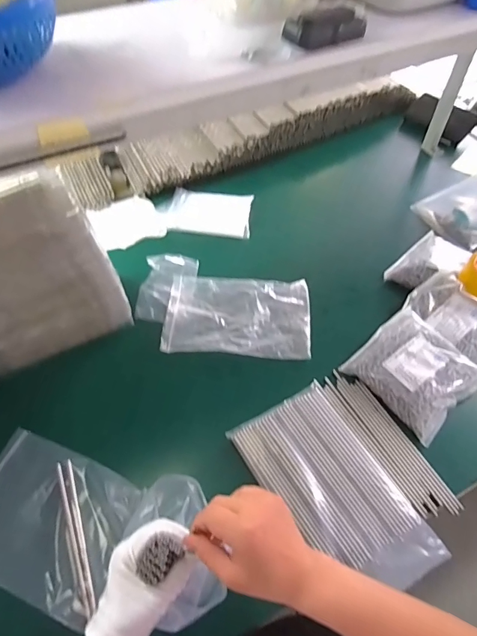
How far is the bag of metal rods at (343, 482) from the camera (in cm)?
65.5
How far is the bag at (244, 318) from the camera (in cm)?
87.3
